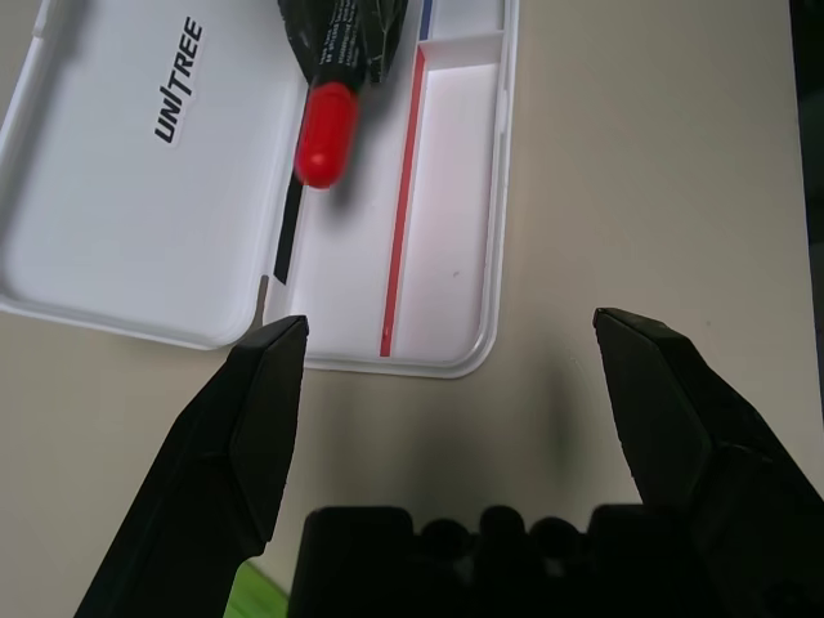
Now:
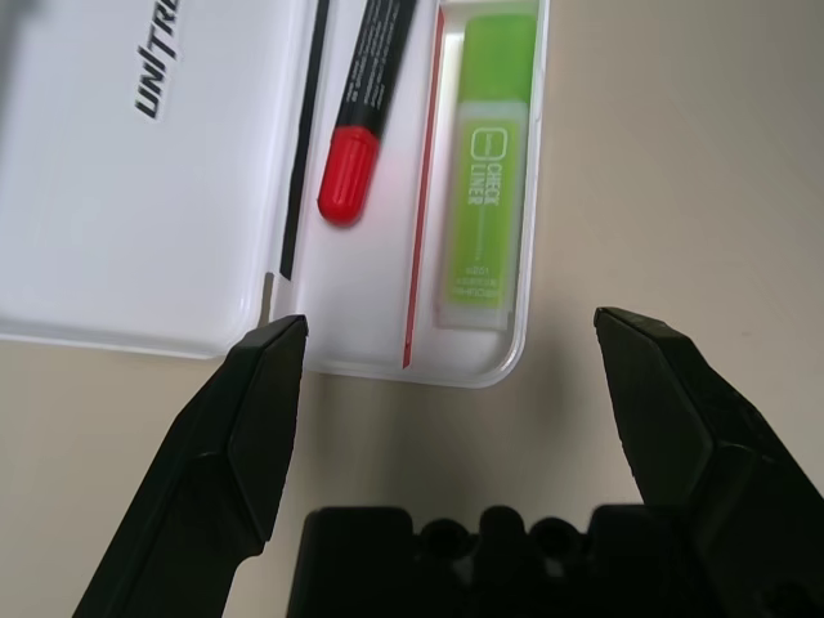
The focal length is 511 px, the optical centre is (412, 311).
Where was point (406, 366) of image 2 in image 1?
[384, 357]
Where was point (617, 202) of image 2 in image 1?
[579, 204]
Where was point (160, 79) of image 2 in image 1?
[177, 111]
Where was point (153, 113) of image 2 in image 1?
[169, 139]
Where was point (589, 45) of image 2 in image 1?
[551, 72]
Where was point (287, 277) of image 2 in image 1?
[282, 280]
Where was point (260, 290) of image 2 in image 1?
[256, 290]
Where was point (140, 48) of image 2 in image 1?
[162, 87]
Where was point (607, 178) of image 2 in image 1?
[569, 183]
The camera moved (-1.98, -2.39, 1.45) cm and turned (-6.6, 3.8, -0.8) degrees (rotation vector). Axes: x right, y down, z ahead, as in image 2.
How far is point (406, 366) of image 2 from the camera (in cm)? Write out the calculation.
Match in image 1: (384, 357)
Lens distortion: small
Without the rotation = (384, 357) rotated by (6.6, -3.8, 0.8) degrees = (350, 297)
Parallax in y = 297 - 366 = -69 px
Pixels from centre = 297 - 311 = -14 px
Depth = (focal length · move down - pixels from centre · move ahead) / parallax = (511 · (-2.39) - (-14) · 1.45) / (-69) = (-1221.29 - (-20.3)) / (-69) = -1200.99 / (-69) = 17.4 cm
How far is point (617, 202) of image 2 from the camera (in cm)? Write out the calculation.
Match in image 1: (579, 204)
Lens distortion: small
Without the rotation = (579, 204) rotated by (6.6, -3.8, 0.8) degrees = (549, 146)
Parallax in x = 549 - 617 = -68 px
Pixels from centre = 549 - 412 = 137 px
Depth = (focal length · move right - pixels from centre · move ahead) / parallax = (511 · (-1.98) - 137 · 1.45) / (-68) = (-1011.78 - 198.65) / (-68) = -1210.43 / (-68) = 17.8 cm
